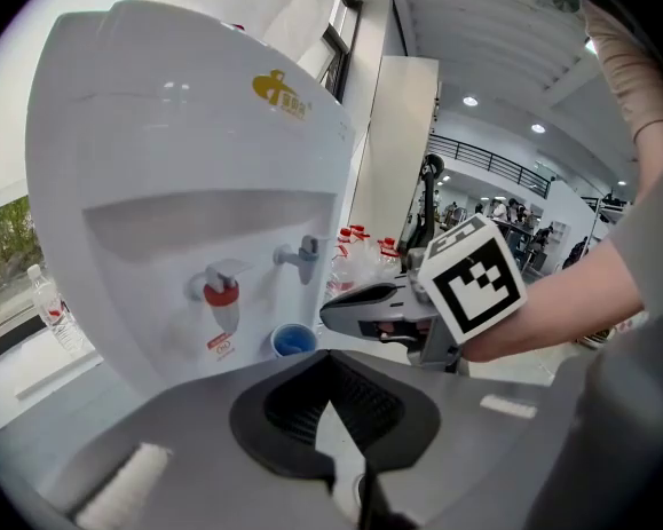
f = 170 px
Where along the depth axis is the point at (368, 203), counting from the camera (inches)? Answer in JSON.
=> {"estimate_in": 48}
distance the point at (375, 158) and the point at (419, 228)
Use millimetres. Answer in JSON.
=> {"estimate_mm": 626}
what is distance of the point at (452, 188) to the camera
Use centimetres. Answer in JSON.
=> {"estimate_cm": 516}
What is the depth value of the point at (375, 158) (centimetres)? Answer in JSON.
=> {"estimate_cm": 109}
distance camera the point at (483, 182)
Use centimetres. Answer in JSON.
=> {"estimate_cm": 486}
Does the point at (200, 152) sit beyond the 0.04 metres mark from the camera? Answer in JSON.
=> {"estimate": true}
